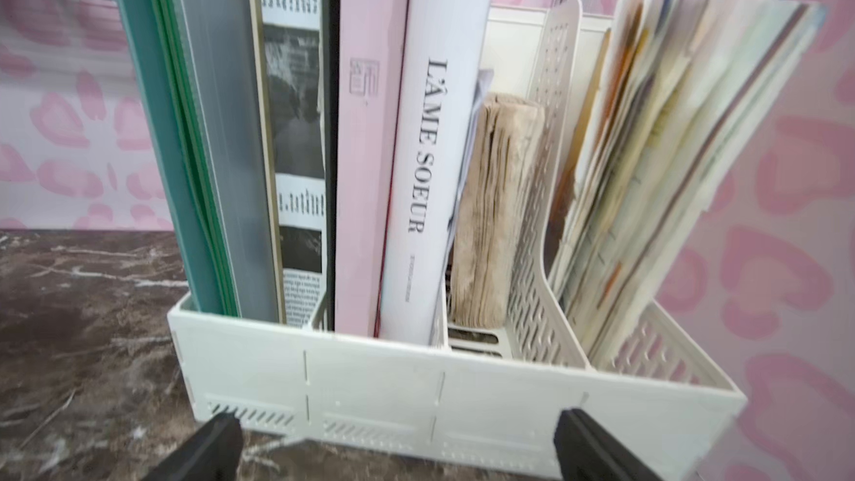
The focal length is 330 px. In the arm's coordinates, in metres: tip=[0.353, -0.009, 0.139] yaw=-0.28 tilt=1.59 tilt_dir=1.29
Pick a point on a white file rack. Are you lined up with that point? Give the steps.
White file rack: at (436, 381)
Going straight down, the gripper lands: below the image
Gap right in the image: about 0.027 m
Gap up in the image: about 0.074 m
Image right, in the arm's axes = (cos(yaw), sin(yaw)) = (cos(-0.28), sin(-0.28)) = (0.961, -0.276)
Image up, in the arm's axes = (-sin(yaw), cos(yaw)) = (0.276, 0.961)
Move = gap right * image right + gap up * image up = 0.027 * (0.961, -0.276) + 0.074 * (0.276, 0.961) = (0.046, 0.064) m
New position = tip + move = (0.353, -0.009) + (0.046, 0.064) = (0.399, 0.055) m
Distance to move = sqrt(0.046^2 + 0.064^2) = 0.079 m
Lined up (within 0.02 m)? 0.079 >= 0.02, so no
